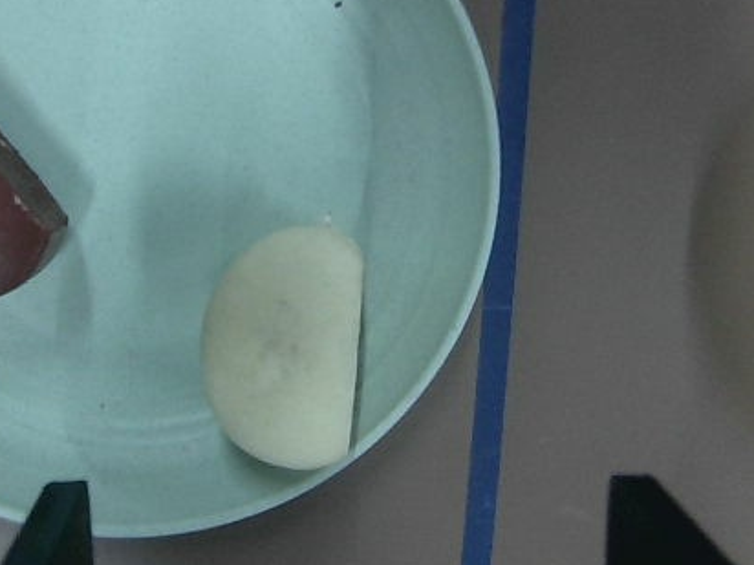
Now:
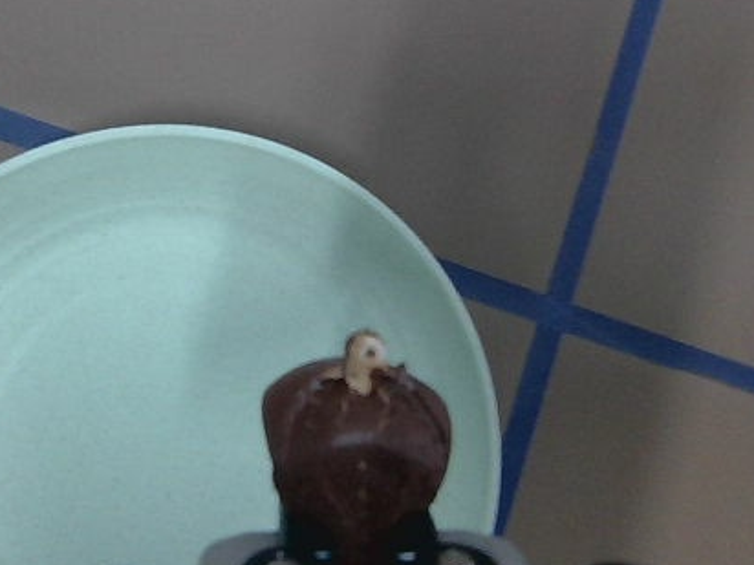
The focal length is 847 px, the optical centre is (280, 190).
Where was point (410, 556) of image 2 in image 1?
on the gripper
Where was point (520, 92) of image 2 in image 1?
out of view
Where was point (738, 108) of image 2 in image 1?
out of view
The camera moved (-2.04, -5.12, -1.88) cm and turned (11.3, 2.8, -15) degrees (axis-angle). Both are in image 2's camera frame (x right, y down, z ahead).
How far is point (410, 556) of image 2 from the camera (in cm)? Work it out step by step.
Match in image 1: it moves with the camera, so can't triangulate
Depth by eye ≈ 11.9 cm
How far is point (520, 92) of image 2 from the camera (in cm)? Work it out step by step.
Match in image 1: out of view, so can't triangulate
Depth by eye ≈ 30.1 cm
